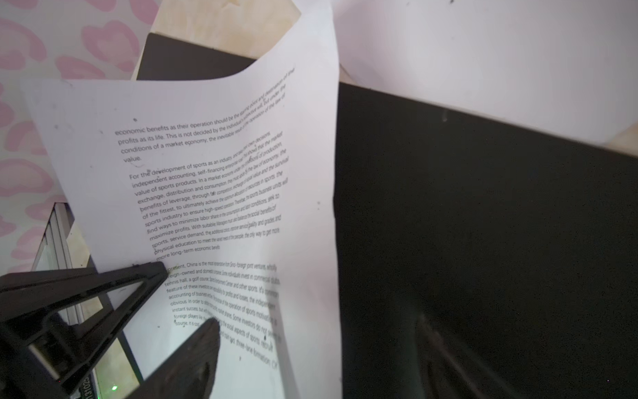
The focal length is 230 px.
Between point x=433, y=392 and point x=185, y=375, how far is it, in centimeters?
8.2 cm
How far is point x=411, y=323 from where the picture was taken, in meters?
0.114 m
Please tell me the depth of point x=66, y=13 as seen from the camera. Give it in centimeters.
28.6 cm
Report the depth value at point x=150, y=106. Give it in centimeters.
15.4 cm
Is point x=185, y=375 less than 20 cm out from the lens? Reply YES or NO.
YES
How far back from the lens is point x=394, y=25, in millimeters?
130 mm
